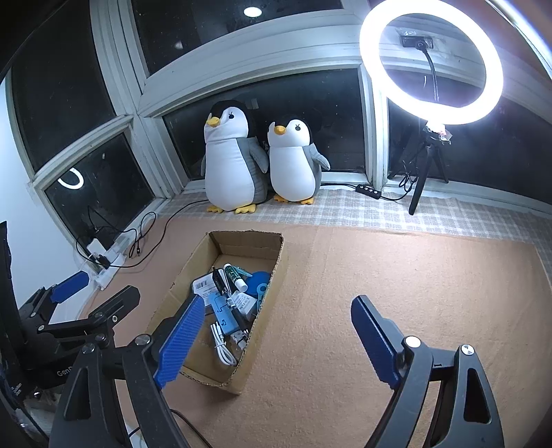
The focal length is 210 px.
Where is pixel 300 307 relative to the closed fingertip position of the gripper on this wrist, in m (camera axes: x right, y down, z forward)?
(0.036, 0.072, 0.196)

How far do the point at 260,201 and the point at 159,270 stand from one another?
317 millimetres

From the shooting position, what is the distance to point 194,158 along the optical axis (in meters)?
0.696

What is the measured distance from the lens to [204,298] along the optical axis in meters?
0.340

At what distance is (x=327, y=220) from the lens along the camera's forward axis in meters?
0.466

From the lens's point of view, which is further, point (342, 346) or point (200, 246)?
point (200, 246)

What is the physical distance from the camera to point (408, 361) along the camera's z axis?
6.1cm

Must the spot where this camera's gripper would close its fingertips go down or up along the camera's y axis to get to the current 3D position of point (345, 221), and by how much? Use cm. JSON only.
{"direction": "up", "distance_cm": 7.4}

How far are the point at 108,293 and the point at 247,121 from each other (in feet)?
1.946

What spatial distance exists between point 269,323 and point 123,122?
2.445 ft

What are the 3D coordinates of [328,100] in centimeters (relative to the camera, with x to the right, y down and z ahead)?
(12.6, -33.8, 42.9)

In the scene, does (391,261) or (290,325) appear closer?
(290,325)

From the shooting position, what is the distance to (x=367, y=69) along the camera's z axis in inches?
11.11

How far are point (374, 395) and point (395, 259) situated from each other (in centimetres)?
23.7

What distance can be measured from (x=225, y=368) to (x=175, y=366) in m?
0.237

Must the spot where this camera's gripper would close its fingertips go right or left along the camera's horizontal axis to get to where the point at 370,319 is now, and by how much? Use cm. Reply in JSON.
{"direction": "right", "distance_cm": 4.3}

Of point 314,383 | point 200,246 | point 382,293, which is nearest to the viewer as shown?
point 314,383

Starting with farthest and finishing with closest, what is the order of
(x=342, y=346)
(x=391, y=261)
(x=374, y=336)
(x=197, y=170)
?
(x=197, y=170)
(x=391, y=261)
(x=342, y=346)
(x=374, y=336)

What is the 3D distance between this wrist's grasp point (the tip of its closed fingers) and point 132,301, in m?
0.118

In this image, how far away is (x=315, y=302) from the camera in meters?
0.325

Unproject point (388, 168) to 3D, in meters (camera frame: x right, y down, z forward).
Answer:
(0.291, -0.185, 0.480)

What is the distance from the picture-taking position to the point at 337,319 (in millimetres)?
295

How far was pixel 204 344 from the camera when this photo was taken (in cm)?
29.9

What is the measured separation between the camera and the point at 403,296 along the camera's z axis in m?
0.289

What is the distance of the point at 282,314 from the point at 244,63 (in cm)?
53.3

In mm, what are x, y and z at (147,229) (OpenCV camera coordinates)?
(-441, -33, 627)

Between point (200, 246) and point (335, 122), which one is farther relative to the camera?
point (335, 122)
